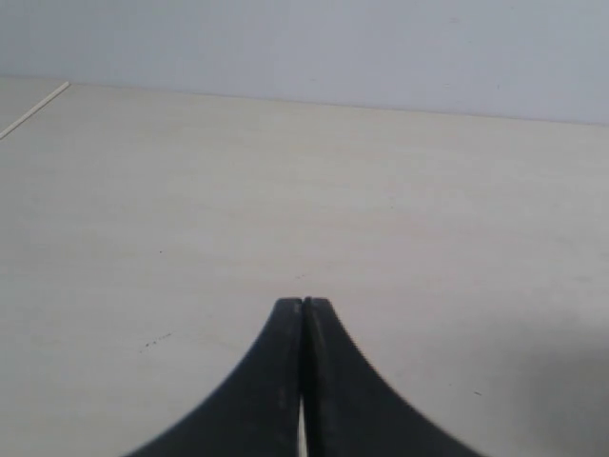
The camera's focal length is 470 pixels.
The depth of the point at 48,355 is 309 mm.
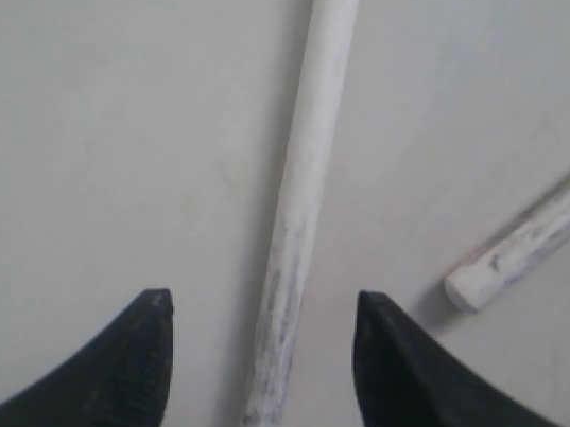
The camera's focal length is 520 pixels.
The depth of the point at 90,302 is 186 mm.
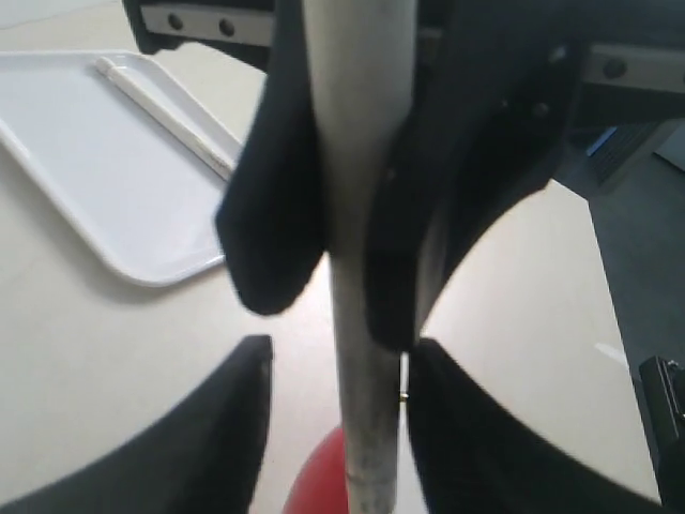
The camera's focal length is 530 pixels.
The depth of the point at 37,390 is 277 mm.
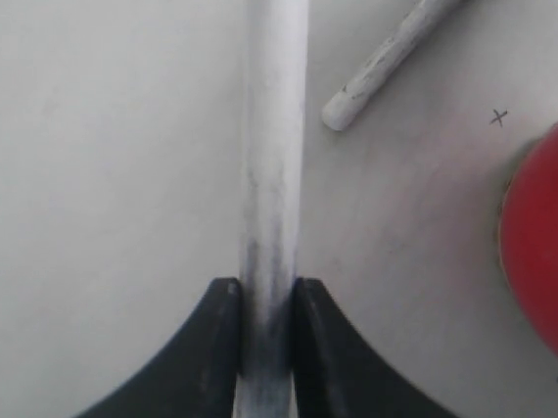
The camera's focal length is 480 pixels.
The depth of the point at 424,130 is 240 mm.
